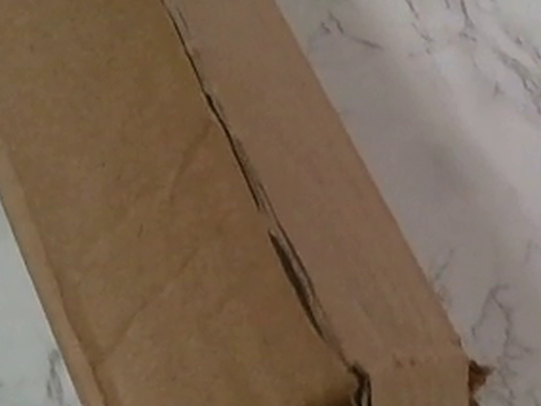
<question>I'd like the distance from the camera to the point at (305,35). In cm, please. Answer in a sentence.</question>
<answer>The camera is 34.8 centimeters from the point at (305,35).</answer>
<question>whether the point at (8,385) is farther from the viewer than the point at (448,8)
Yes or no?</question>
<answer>no</answer>
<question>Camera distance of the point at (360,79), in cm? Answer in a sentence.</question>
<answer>I'd estimate 34.0 centimeters.</answer>
